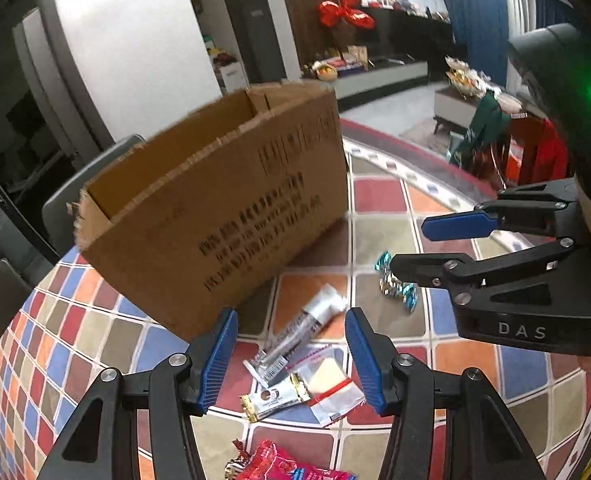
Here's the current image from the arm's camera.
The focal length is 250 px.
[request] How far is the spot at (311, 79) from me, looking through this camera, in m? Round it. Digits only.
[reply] 1.94
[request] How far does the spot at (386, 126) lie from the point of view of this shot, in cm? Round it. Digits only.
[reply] 187
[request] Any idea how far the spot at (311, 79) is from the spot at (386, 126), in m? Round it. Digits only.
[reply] 0.81
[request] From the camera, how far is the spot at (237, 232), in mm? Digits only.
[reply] 186
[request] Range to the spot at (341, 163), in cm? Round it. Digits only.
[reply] 23
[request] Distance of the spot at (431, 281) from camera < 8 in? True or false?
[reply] true
